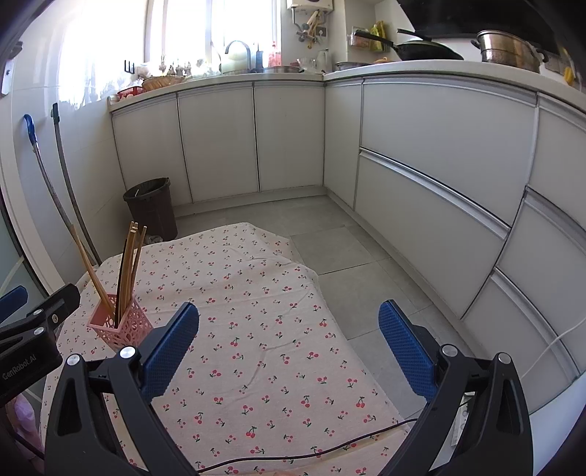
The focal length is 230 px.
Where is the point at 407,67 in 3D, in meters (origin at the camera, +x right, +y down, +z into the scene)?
(0.369, -0.544, 0.470)

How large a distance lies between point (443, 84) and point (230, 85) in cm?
97.6

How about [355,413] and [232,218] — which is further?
[232,218]

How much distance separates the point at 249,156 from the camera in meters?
1.179

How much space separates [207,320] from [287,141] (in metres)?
1.090

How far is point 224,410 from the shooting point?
23.8cm

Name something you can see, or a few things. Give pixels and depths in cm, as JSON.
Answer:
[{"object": "basket", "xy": [122, 327], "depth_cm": 23.9}]

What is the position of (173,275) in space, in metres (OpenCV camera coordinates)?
(-0.262, 0.075, 0.461)

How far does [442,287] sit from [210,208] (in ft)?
4.063

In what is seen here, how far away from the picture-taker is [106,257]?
0.779m

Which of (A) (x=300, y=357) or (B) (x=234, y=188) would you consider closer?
(A) (x=300, y=357)

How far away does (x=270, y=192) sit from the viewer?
134.3 cm

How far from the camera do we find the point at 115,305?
0.269 m

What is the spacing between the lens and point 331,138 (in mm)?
1148

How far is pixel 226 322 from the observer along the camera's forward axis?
1.220 feet

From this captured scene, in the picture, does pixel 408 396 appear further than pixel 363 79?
No

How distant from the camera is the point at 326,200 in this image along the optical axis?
139.8 cm

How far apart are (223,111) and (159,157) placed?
426mm
